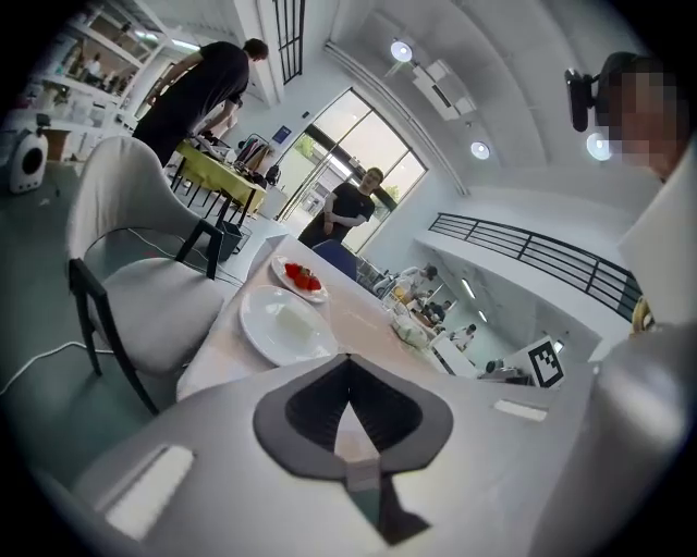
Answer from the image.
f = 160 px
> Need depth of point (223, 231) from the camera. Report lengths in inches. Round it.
around 47 inches
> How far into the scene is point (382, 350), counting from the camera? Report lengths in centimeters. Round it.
around 37 centimeters
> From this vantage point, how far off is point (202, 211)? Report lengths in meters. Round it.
around 1.64 meters
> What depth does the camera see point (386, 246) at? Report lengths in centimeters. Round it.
around 496 centimeters
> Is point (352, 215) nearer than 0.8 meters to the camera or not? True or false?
false
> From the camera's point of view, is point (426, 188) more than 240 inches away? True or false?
false
